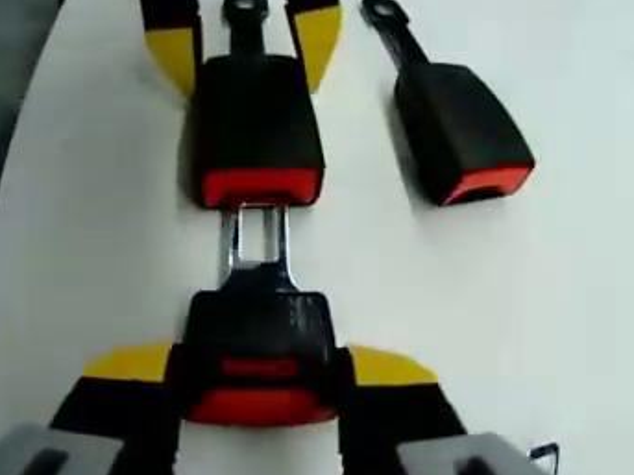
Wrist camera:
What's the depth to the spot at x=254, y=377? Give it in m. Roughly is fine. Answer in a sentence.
The estimated depth of the spot at x=254, y=377 from the camera is 0.11 m.

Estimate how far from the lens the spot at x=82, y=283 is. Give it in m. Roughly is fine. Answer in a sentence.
The spot at x=82, y=283 appears at a camera distance of 0.14 m.

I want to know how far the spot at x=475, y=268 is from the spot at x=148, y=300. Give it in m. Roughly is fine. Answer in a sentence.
The 3D distance between the spot at x=475, y=268 and the spot at x=148, y=300 comes to 0.14 m.

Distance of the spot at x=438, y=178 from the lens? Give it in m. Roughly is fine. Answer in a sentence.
From the viewpoint of this photo, the spot at x=438, y=178 is 0.16 m away.

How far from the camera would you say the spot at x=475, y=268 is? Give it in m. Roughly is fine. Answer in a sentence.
The spot at x=475, y=268 sits 0.17 m from the camera.

